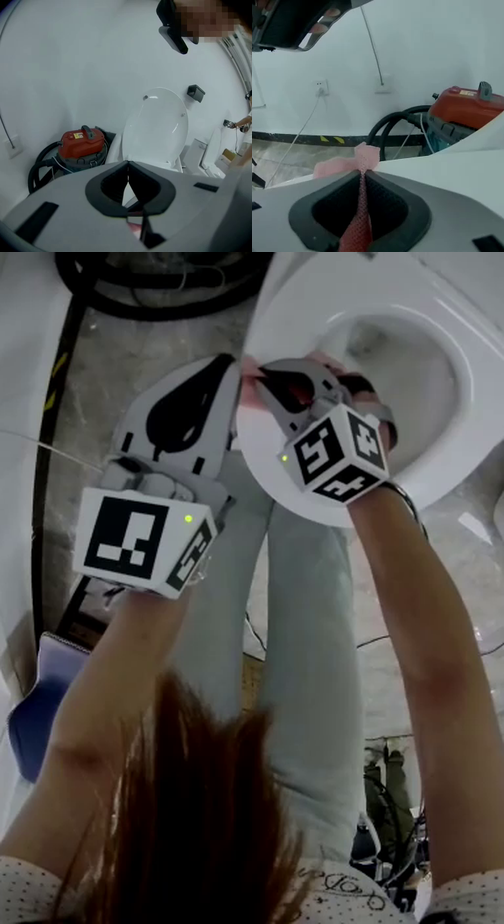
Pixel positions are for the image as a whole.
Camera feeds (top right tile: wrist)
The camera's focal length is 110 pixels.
The point at <391, 113> to the pink cloth at <361, 162>, how far?
A. 0.89m B. 0.35m C. 1.41m D. 0.56m
Answer: D. 0.56m
The point at <290, 84> is how far from the camera?
A. 0.15m B. 0.55m C. 0.29m
Answer: B. 0.55m
Report the depth value at the point at <434, 115>.
A. 3.19m B. 0.40m C. 0.79m D. 1.59m
Answer: B. 0.40m
So how far away from us is the pink cloth at <361, 162> in this picture?
A. 0.06m B. 0.12m C. 0.04m D. 0.08m
Answer: B. 0.12m
Is the gap between the camera and the point at <391, 113> smaller than 1.4m?
A. Yes B. No
Answer: A. Yes
I want to know how far the point at <363, 18> is from the camera.
A. 0.69m B. 0.40m
Answer: B. 0.40m
Work out how far the point at <358, 24> is from the camera's viewpoint.
A. 0.42m B. 0.86m C. 0.20m
Answer: A. 0.42m
